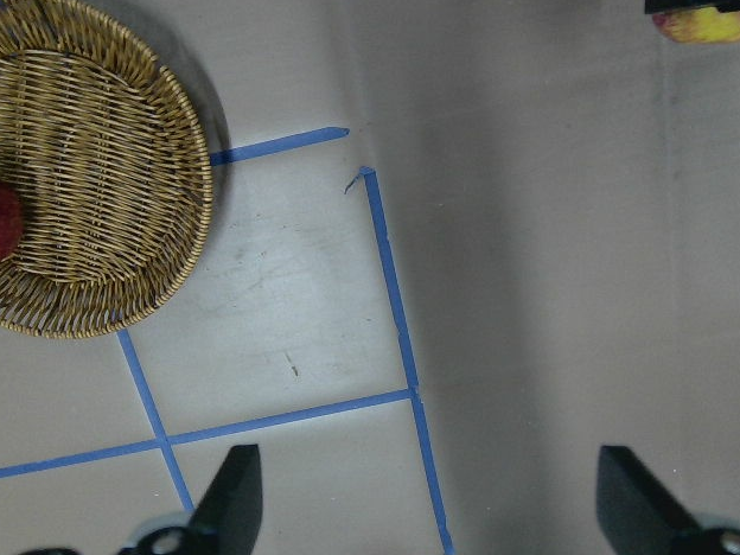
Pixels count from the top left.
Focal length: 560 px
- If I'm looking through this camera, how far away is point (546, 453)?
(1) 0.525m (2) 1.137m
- (1) 0.525m
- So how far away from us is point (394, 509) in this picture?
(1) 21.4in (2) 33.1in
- (1) 21.4in
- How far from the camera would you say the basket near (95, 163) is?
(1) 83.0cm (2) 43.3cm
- (2) 43.3cm
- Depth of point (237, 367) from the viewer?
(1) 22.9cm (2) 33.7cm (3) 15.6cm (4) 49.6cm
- (4) 49.6cm
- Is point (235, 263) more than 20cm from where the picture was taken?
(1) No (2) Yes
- (2) Yes
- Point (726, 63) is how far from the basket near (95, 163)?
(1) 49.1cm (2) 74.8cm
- (1) 49.1cm
